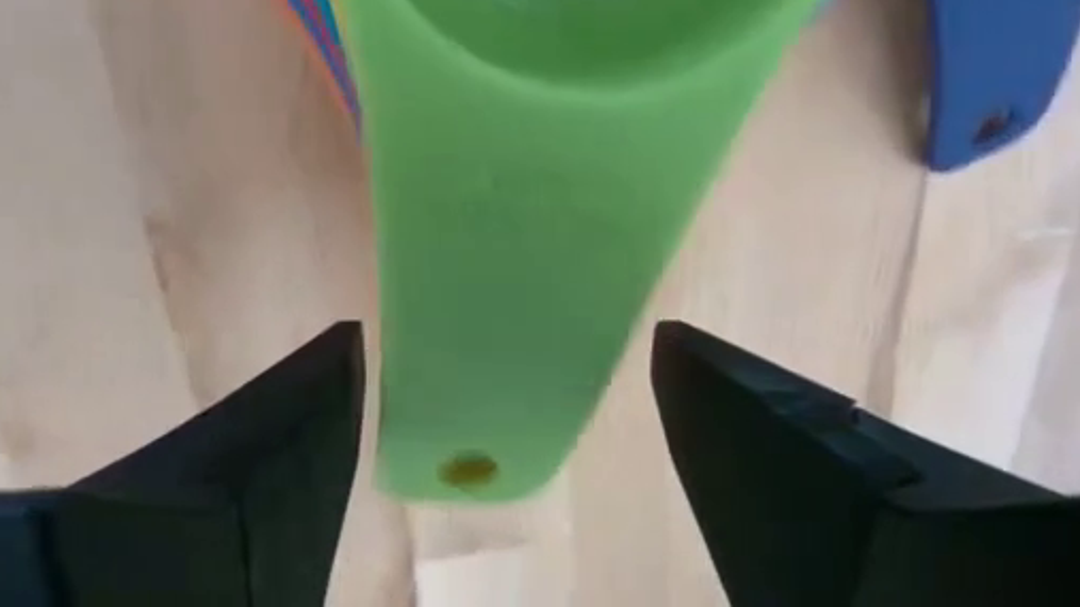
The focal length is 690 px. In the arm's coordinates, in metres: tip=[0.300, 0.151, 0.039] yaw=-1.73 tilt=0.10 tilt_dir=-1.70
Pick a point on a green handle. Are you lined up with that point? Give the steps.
Green handle: pixel (491, 297)
Where the gripper would land: (521, 344)
Error right in the picture: about -0.006 m
Error up in the picture: about 0.013 m
Picture right, in the arm's axes = (cos(yaw), sin(yaw)) = (cos(-1.73), sin(-1.73)) = (-0.159, -0.987)
Picture up, in the arm's axes = (-sin(yaw), cos(yaw)) = (0.987, -0.159)
Move = error right * picture right + error up * picture up = -0.006 * (-0.159, -0.987) + 0.013 * (0.987, -0.159) = (0.014, 0.004) m
Target = tip + move = (0.300, 0.151) + (0.014, 0.004) = (0.314, 0.155) m
Length of the move = sqrt(0.014^2 + 0.004^2) = 0.015 m
Lined up (within 0.02 m)? 0.015 < 0.02, so yes
